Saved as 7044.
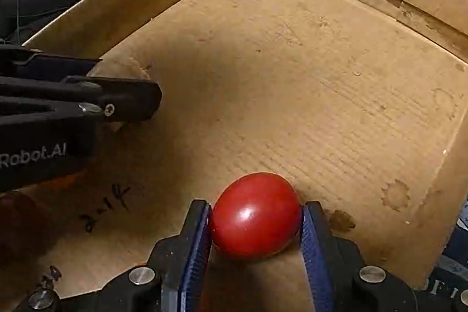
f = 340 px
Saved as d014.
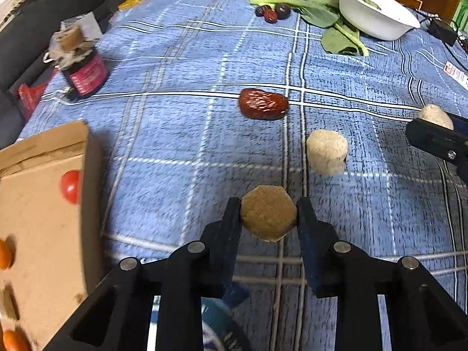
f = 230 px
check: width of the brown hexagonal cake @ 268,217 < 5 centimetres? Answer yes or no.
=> Yes.
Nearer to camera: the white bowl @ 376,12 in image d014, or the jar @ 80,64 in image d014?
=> The jar.
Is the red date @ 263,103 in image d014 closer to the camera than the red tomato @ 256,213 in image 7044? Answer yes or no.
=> No.
